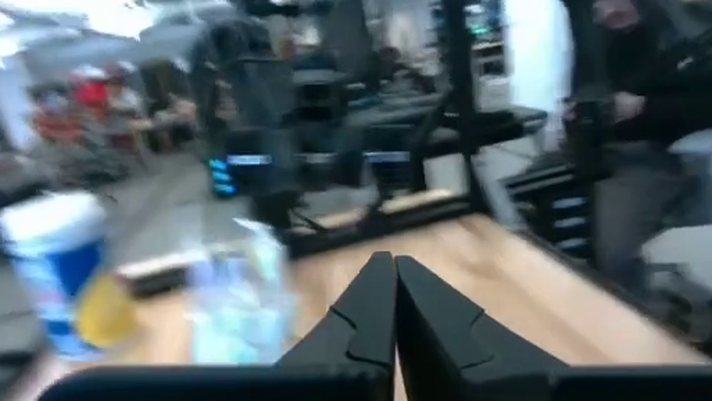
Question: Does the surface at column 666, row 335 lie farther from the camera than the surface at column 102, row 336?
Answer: No

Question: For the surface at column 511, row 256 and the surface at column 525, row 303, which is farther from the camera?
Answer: The surface at column 511, row 256, I'd say.

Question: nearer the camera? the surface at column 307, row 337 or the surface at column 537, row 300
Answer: The surface at column 307, row 337, it seems.

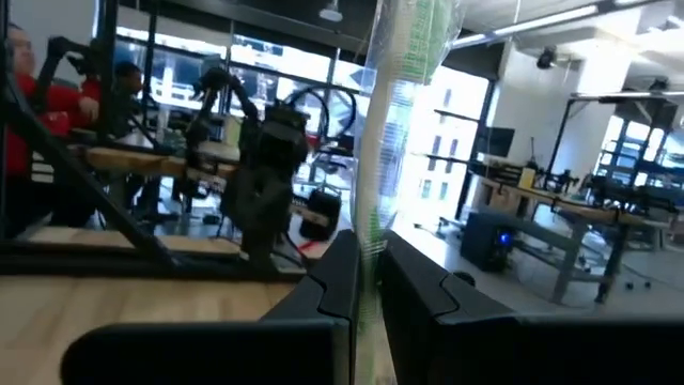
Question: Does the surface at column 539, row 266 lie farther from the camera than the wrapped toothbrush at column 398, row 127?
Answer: Yes

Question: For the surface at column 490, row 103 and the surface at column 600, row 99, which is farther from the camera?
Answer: The surface at column 490, row 103, I'd say.

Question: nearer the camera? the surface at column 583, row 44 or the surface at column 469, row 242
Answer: The surface at column 469, row 242, it seems.

